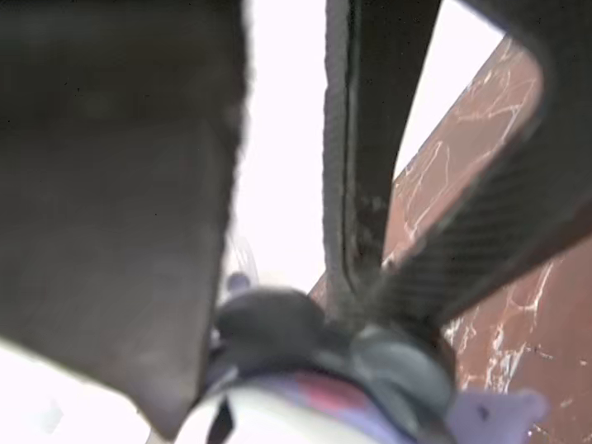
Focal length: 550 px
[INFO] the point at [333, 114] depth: 3 in.
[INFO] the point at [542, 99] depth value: 2 in.
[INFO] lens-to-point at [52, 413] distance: 25 in.
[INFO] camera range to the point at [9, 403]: 24 in.
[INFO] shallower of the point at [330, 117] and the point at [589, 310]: The point at [330, 117].
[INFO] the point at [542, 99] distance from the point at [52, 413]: 27 in.
